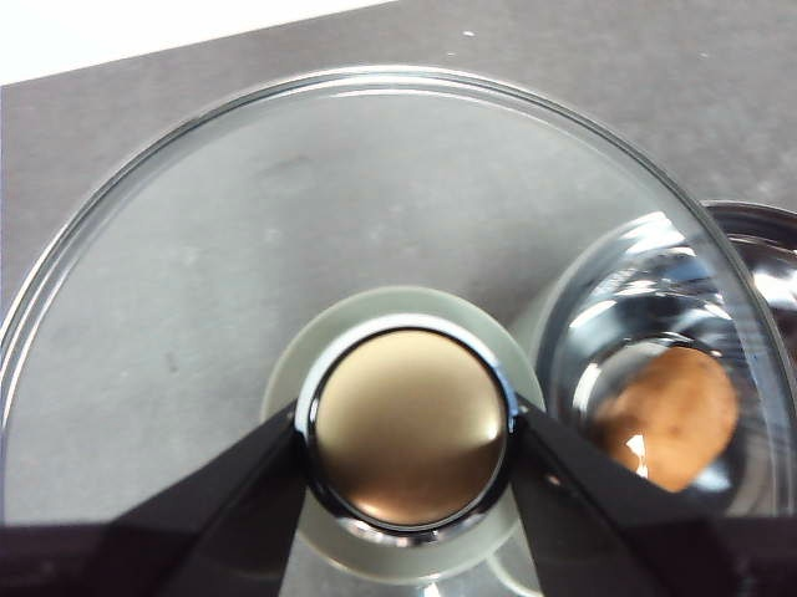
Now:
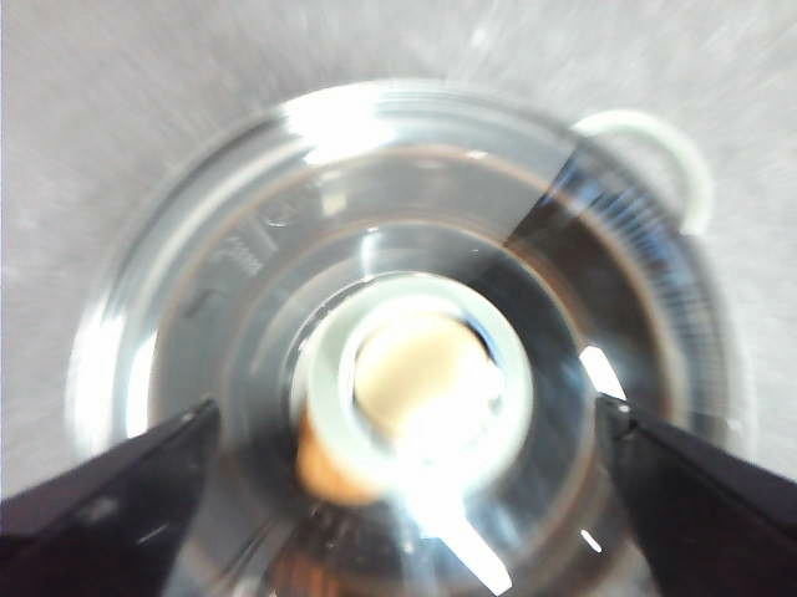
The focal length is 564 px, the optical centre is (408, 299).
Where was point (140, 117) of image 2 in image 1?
[492, 159]
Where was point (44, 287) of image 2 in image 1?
[388, 255]
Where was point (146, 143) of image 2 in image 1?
[491, 179]
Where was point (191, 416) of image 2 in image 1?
on the gripper
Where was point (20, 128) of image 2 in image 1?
[402, 138]
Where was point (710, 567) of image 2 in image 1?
on the gripper
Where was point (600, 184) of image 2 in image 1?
out of view
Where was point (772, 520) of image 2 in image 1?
on the gripper
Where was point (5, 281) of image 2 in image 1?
[360, 241]
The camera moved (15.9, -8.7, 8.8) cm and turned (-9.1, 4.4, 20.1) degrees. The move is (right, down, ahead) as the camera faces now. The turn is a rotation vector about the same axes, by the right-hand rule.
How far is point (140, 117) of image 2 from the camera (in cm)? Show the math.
Same point in image 1: (492, 159)
Lens distortion: small
Without the rotation = (492, 159) rotated by (9.1, -4.4, -20.1) degrees = (381, 48)
Parallax in x = 381 - 140 = 241 px
Pixels from centre = 381 - 408 = -27 px
Depth = (focal length * move right - pixels from centre * move ahead) / parallax = (564 * 15.9 - (-27) * 8.8) / 241 = (8967.6 - (-237.6)) / 241 = 9205.2 / 241 = 38.2 cm
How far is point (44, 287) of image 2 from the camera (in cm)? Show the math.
Same point in image 1: (388, 255)
Lens distortion: small
Without the rotation = (388, 255) rotated by (9.1, -4.4, -20.1) degrees = (314, 182)
Parallax in x = 314 - 44 = 270 px
Pixels from centre = 314 - 408 = -94 px
Depth = (focal length * move right - pixels from centre * move ahead) / parallax = (564 * 15.9 - (-94) * 8.8) / 270 = (8967.6 - (-827.2)) / 270 = 9794.8 / 270 = 36.3 cm
